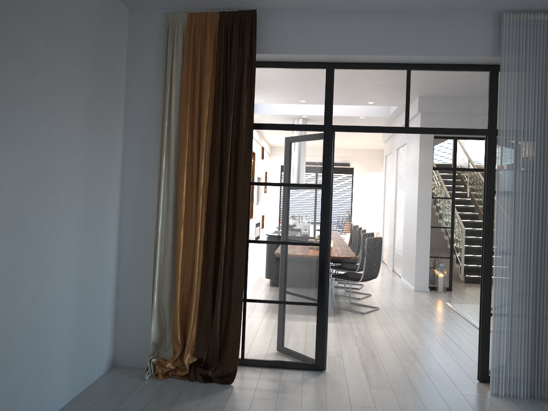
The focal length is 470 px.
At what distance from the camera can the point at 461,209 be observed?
11507mm

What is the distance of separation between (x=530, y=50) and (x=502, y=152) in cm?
84

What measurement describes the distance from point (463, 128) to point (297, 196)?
60.7 inches

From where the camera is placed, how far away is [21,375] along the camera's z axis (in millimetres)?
2776

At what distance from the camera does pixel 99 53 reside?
3.61m

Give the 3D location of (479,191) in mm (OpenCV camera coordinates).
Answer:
(4886, -29, 11294)

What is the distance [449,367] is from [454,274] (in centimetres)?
647

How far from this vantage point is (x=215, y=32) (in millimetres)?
4006

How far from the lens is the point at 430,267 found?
8329 mm

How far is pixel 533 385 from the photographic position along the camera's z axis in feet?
12.3

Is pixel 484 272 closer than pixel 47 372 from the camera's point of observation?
No

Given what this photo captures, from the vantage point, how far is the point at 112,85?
385cm

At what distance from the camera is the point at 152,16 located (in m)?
4.10

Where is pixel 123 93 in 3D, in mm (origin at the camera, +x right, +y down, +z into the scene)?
(-1292, -850, 4068)

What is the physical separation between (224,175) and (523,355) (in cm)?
276

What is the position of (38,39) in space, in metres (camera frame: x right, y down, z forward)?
(-1.40, -0.91, 2.82)

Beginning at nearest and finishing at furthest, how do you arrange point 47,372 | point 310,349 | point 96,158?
point 47,372 → point 96,158 → point 310,349

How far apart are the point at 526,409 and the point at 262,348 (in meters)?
2.09

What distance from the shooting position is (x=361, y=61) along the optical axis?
4102 millimetres

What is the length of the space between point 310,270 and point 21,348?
2.29 metres

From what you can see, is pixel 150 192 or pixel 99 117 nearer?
pixel 99 117

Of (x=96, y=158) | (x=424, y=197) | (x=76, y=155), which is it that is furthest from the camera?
(x=424, y=197)

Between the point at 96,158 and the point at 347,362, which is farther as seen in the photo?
the point at 347,362
